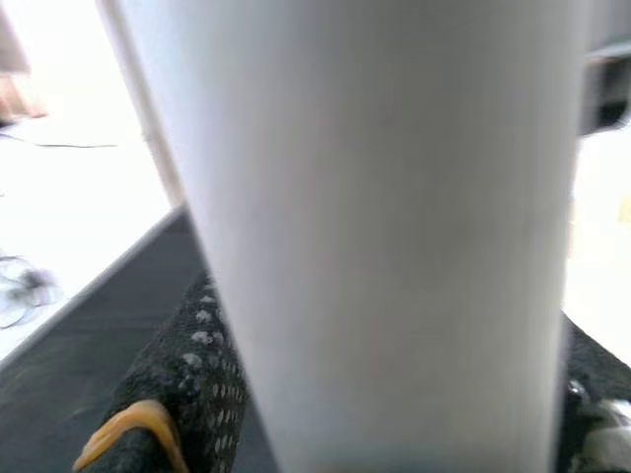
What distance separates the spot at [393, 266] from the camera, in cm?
5.6 cm.
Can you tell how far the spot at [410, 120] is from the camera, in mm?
49 mm.
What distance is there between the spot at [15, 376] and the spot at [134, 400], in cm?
35.5 cm.
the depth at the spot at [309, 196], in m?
0.054 m.
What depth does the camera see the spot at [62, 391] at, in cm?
29.7 cm.
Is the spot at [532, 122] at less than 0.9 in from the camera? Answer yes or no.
No.
